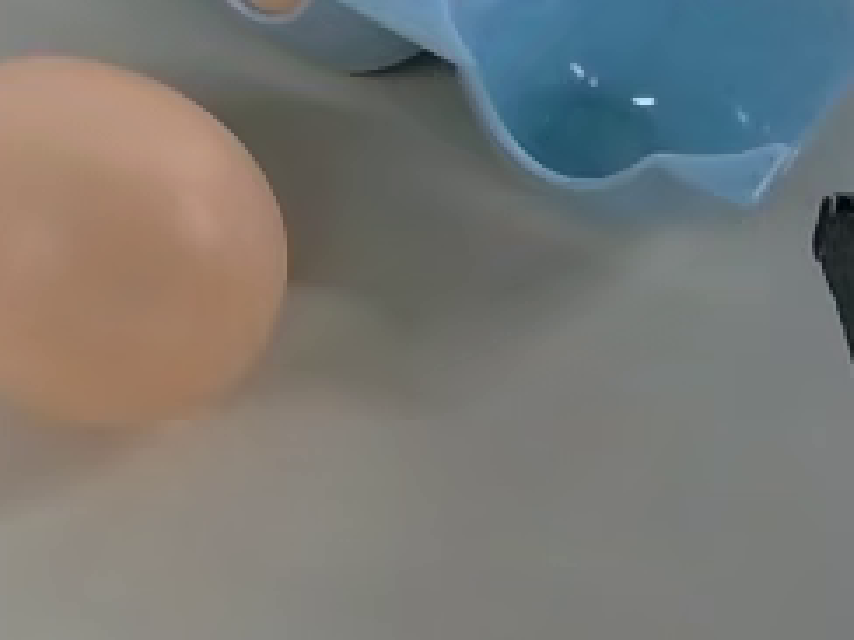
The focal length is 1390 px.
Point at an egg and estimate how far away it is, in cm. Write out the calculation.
Location: (92, 260)
Endpoints: (87, 61), (87, 424)
Size in the image = 424 - 61 = 363 px
True size ≈ 3.8 cm
Depth = focal length · true size / size in the image = 1390 · 3.8 / 363 = 14.6 cm
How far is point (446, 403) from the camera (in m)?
0.154
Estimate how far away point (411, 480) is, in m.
0.146
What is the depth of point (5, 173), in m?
0.137
